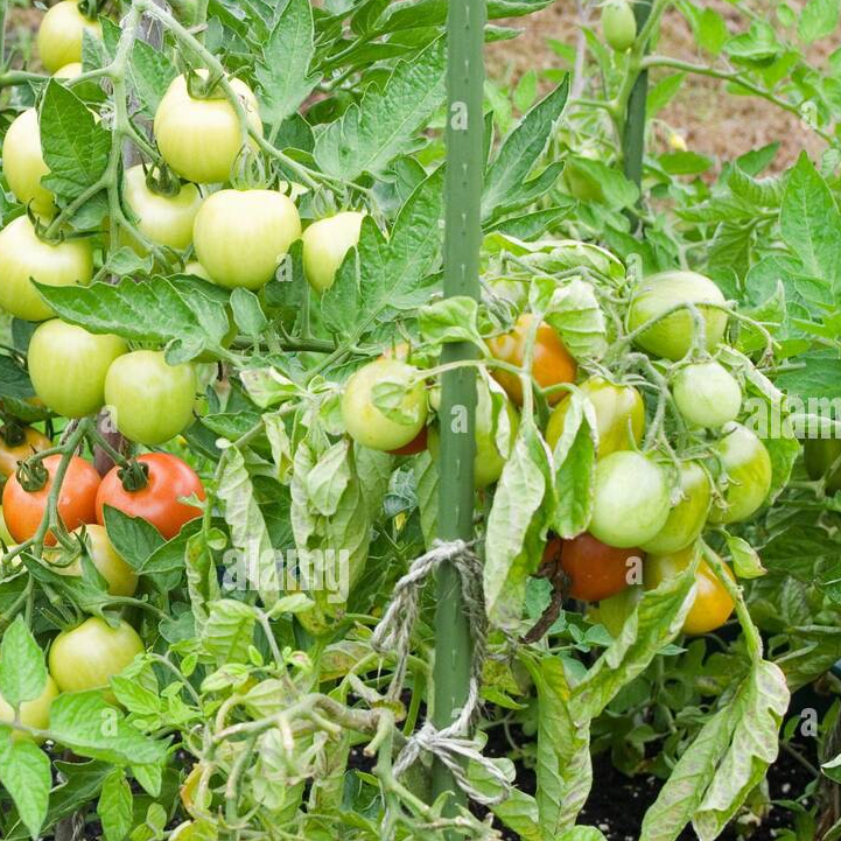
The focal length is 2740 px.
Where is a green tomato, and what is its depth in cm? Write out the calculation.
Position in the image: (204, 131)
Edge pixels: (161, 153), (256, 99)
Size in the image = √((256 − 161)² + (153 − 99)²) = 109 px
Physical size ≈ 6.3 cm
Distance from the camera = focal length × physical size ÷ size in the image = 2740 × 6.3 ÷ 109 = 158.4 cm
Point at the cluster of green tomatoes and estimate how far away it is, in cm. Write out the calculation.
Position in the image: (631, 437)
Edge pixels: (369, 363), (768, 496)
Size in the image = √((768 − 369)² + (496 − 363)²) = 421 px
Physical size ≈ 22.7 cm
Distance from the camera = focal length × physical size ÷ size in the image = 2740 × 22.7 ÷ 421 = 147.7 cm
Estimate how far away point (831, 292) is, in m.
1.799
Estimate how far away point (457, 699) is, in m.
1.538
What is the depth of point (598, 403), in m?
1.464
